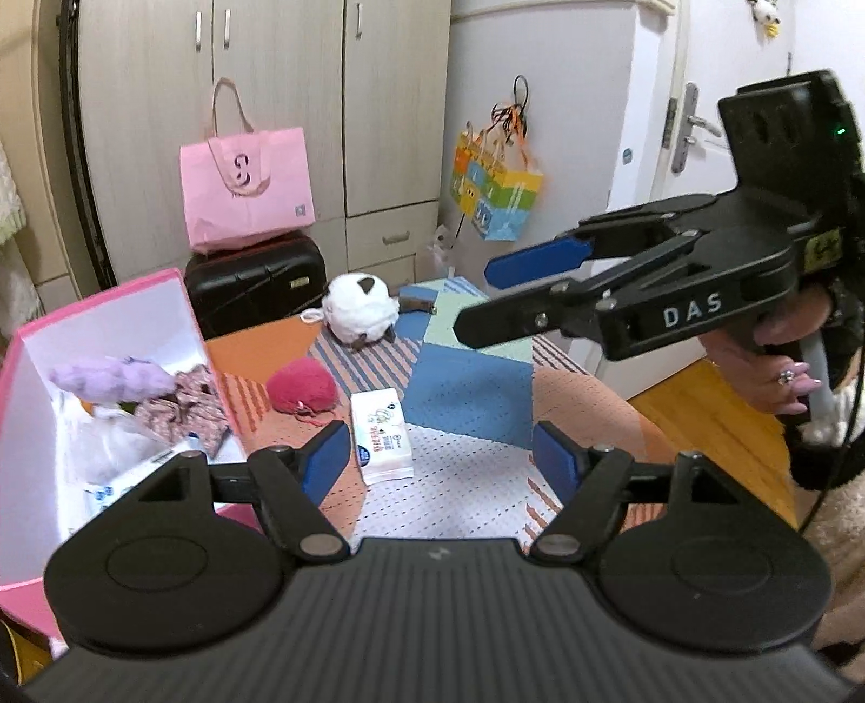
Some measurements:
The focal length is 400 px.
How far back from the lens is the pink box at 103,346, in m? 0.311 m
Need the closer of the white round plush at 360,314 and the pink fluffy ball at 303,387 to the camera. The pink fluffy ball
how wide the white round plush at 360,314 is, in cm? 7.7 cm
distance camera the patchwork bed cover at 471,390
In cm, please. 39.5 cm
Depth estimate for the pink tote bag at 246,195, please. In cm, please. 83.3 cm
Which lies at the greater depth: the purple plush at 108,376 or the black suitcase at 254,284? The black suitcase
